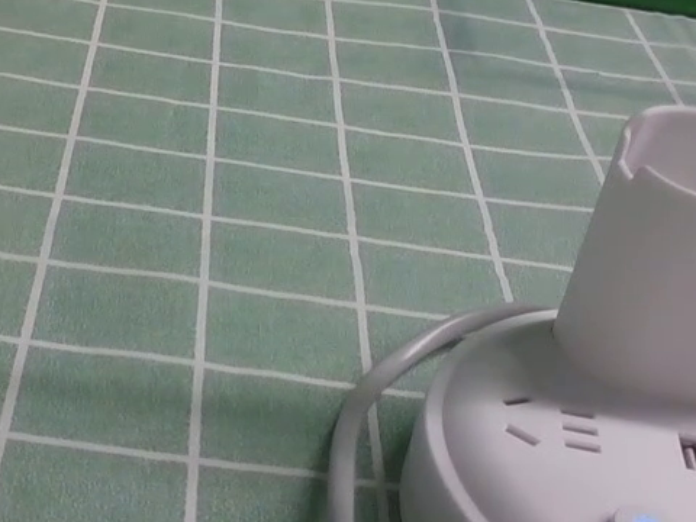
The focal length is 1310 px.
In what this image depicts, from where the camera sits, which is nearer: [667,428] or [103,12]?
[667,428]

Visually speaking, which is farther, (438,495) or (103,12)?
(103,12)

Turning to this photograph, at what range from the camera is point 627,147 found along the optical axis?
0.328 meters

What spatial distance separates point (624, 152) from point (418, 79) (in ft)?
0.779

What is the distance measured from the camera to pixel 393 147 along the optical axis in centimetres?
50.0

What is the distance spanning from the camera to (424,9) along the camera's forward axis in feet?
2.032

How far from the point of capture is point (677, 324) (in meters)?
0.324

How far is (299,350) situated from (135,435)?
0.064 m

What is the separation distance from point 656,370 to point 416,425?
6.1cm

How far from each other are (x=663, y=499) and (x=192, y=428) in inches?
4.70

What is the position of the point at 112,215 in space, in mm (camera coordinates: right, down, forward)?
(-76, -15, 422)

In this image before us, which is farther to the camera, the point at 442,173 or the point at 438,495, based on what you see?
the point at 442,173

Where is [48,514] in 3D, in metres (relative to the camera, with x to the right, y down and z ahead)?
(-0.071, 0.060, 0.305)

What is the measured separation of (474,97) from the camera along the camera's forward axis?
1.799ft

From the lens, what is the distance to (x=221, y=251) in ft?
1.365

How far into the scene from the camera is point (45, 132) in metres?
0.460

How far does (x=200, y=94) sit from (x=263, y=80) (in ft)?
0.101

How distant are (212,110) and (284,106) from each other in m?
0.031

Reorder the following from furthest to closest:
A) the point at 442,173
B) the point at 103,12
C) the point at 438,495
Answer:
the point at 103,12
the point at 442,173
the point at 438,495

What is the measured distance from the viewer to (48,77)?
0.494 m

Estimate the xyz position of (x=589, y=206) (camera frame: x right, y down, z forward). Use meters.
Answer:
(0.087, -0.019, 0.487)

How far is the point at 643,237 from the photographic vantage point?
12.52 inches

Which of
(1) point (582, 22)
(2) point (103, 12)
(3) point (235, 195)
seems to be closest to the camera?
(3) point (235, 195)
